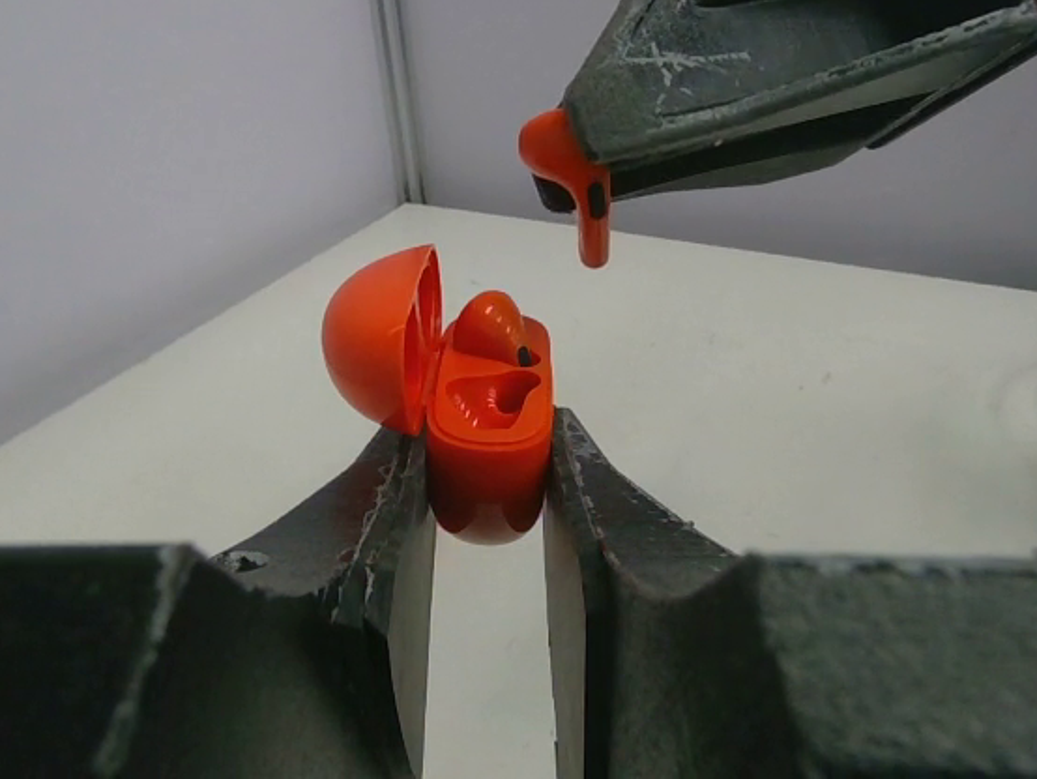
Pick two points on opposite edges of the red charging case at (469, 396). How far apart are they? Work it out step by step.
Real size ≈ 4.9 cm
Edge pixels: (369, 265), (543, 492)
Size in pixels = sqrt((543 - 369)^2 + (492 - 265)^2) = 286 px
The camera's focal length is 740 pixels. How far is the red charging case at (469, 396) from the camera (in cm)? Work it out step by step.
Distance from the camera = focal length * real size / size in pixels = 740 * 4.9 / 286 = 12.7 cm
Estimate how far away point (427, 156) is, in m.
0.942
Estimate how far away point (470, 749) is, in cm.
32.5
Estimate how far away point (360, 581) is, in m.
0.069
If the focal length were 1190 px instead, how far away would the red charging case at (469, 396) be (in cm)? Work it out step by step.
Distance from the camera = focal length * real size / size in pixels = 1190 * 4.9 / 286 = 20.4 cm
